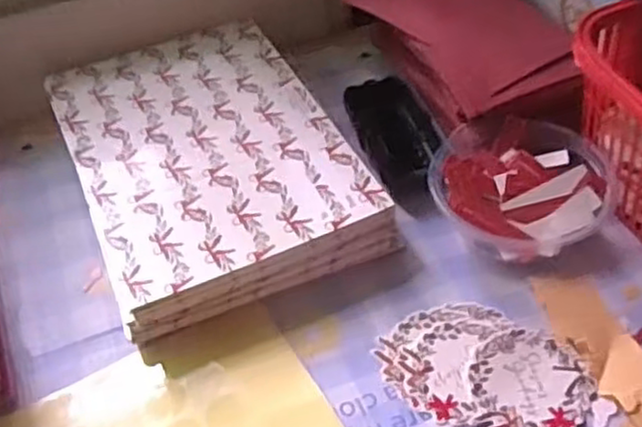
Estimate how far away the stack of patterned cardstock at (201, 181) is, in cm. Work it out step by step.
Edge pixels: (113, 293), (394, 201)
Actual span ~ 21.6 cm
Apparent span = sqrt((394 - 113)**2 + (293 - 201)**2) = 296 px
Focal length ~ 710 px
Depth = focal length * actual span / apparent span = 710 * 21.6 / 296 = 51.8 cm
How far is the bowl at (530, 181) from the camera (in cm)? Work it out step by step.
Edge pixels: (428, 186), (615, 186)
Actual span ~ 12.4 cm
Apparent span = 615 - 428 = 187 px
Depth = focal length * actual span / apparent span = 710 * 12.4 / 187 = 47.1 cm
